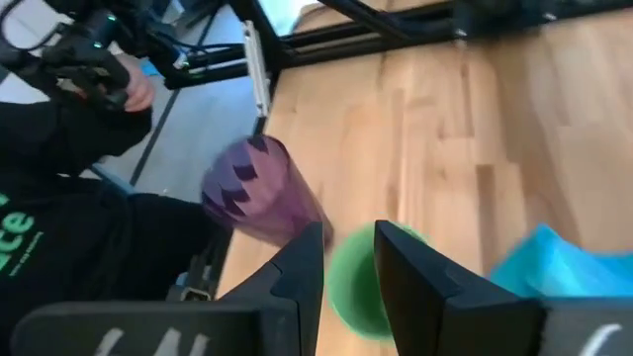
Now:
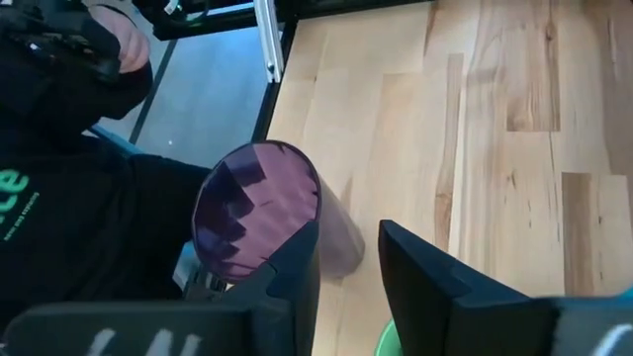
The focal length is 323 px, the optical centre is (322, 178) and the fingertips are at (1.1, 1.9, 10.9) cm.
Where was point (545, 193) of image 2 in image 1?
[464, 180]
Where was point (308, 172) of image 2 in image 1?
[287, 165]
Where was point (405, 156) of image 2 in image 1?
[363, 163]
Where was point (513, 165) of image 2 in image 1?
[443, 163]
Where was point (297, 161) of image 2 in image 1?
[279, 155]
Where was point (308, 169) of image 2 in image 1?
[287, 162]
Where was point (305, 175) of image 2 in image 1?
[285, 168]
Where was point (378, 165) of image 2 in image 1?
[343, 171]
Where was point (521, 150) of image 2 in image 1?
[448, 152]
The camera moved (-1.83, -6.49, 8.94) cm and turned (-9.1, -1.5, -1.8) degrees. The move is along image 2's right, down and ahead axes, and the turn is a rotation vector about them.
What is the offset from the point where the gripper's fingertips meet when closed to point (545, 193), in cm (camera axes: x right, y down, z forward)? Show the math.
Match in image 1: (464, 180)
Lens distortion: small
Corrected for the turn = (464, 180) rotated by (9.1, 1.5, 1.8) degrees = (476, 133)
Parallax in x = 476 - 545 = -69 px
Pixels from centre = 476 - 322 = 154 px
Depth = (focal length · move right - pixels from centre · move ahead) / parallax = (323 · (-1.83) - 154 · 8.94) / (-69) = (-591.09 - 1376.76) / (-69) = -1967.85 / (-69) = 28.5 cm
Right of the camera ≈ 19.9 cm
Down from the camera ≈ 1.3 cm
From the fingertips = (right, down, depth) - fingertips = (19.9, 1.3, 28.5) - (1.1, 1.9, 10.9) = (18.8, -0.6, 17.6) cm
Between the fingers? no
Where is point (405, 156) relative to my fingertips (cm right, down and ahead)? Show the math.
Match in image 1: (363, 163)
Lens distortion: small
Corrected for the turn = (363, 163) rotated by (9.1, 1.5, 1.8) degrees = (374, 112)
Parallax in y = 112 - 156 = -44 px
Pixels from centre = 112 - 178 = -66 px
Depth = (focal length · move down - pixels from centre · move ahead) / parallax = (323 · (-6.49) - (-66) · 8.94) / (-44) = (-2096.27 - (-590.04)) / (-44) = -1506.23 / (-44) = 34.2 cm
Right of the camera = (x - centre x) · depth / focal length = (405 - 322) · 34.2 / 323 = 8.8 cm
Down from the camera = (y - centre y) · depth / focal length = (156 - 178) · 34.2 / 323 = -2.3 cm
From the fingertips = (right, down, depth) - fingertips = (8.8, -2.3, 34.2) - (1.1, 1.9, 10.9) = (7.7, -4.2, 23.3) cm
Between the fingers? no
